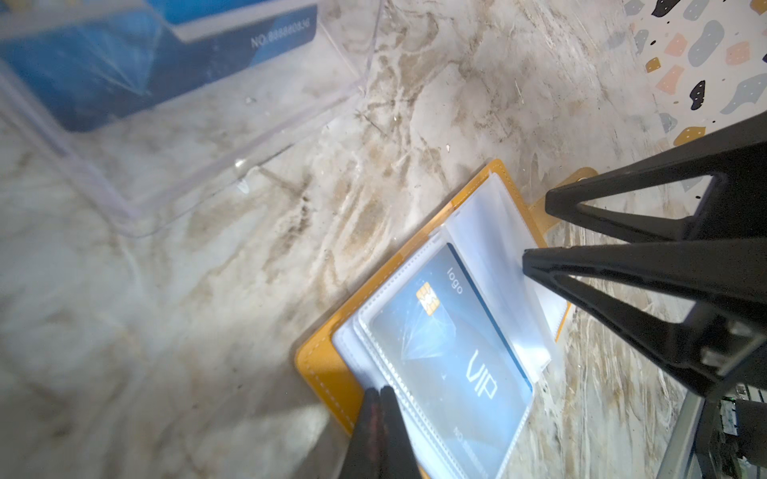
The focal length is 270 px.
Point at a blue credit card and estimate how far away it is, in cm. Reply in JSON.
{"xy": [435, 333], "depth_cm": 11.0}
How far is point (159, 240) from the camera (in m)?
0.08
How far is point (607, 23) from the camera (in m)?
0.40
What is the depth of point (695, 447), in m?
0.27
